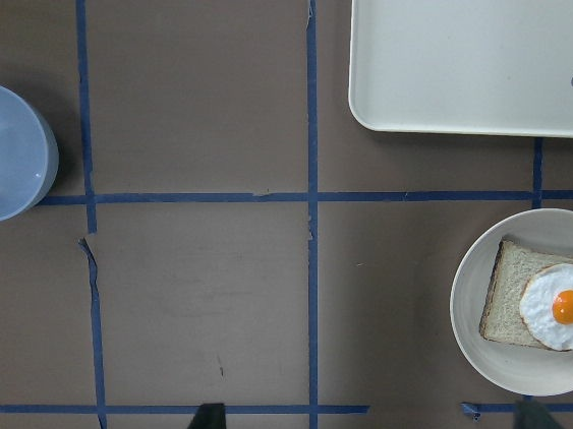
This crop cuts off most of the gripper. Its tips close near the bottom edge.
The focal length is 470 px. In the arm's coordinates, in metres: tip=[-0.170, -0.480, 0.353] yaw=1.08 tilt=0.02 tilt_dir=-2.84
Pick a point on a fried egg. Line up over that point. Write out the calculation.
Fried egg: at (566, 297)
Where the gripper would land: (343, 266)
Offset right in the image ≈ 0.230 m
Offset up in the image ≈ -0.030 m
Image right, in the arm's axes = (cos(yaw), sin(yaw)) = (cos(1.08), sin(1.08)) = (0.471, 0.882)
Image up, in the arm's axes = (-sin(yaw), cos(yaw)) = (-0.882, 0.471)
Move = offset right · image right + offset up · image up = 0.230 · (0.471, 0.882) + (-0.030) · (-0.882, 0.471) = (0.135, 0.189) m
Goal = tip + move = (-0.170, -0.480) + (0.135, 0.189) = (-0.035, -0.291) m
Length of the move = √(0.135² + 0.189²) = 0.232 m
Already lined up (within 0.02 m)? 0.232 ≥ 0.02, so no
